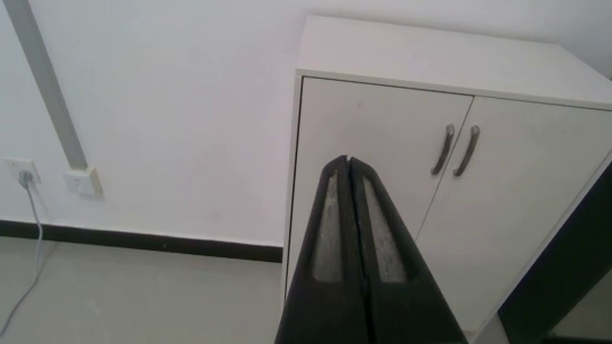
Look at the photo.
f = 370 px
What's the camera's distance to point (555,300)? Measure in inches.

34.3 inches

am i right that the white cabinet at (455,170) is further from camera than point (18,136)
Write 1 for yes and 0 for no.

0

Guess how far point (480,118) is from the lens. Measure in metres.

0.558 metres

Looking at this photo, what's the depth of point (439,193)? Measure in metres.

0.654 metres

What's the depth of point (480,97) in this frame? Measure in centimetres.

53.7 centimetres

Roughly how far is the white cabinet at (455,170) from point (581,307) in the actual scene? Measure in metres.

0.603 metres

